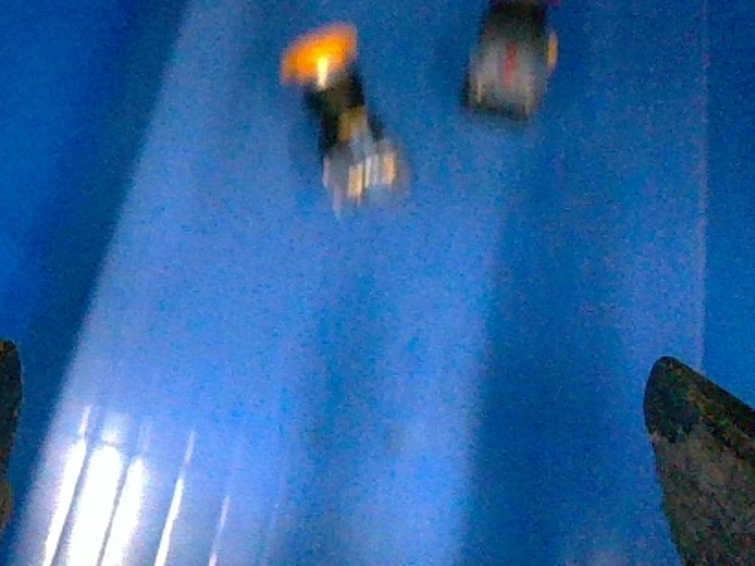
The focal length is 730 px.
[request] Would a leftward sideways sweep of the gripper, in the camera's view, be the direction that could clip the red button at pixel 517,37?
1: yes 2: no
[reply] 2
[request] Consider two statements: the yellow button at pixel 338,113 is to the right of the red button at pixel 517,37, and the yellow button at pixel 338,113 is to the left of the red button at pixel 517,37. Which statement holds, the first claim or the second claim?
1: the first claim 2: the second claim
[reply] 2
